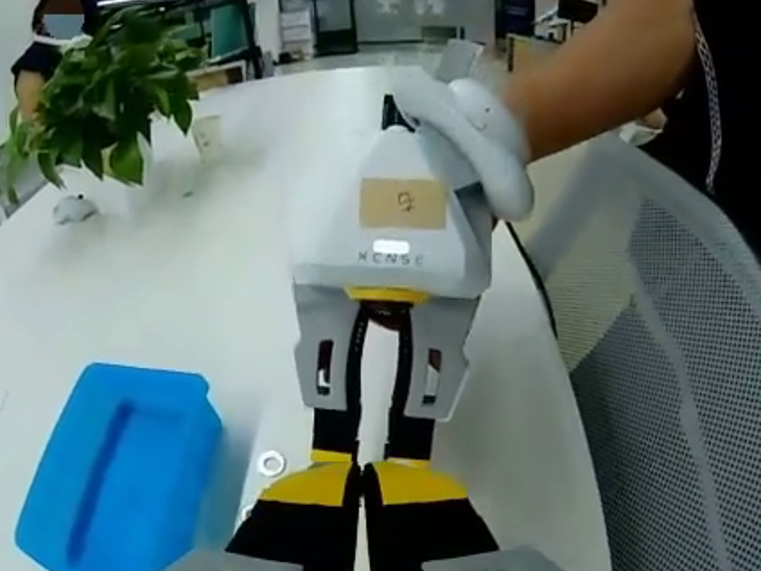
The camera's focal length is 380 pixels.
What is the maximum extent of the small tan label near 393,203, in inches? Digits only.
0.9

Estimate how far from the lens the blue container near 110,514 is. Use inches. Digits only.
7.8

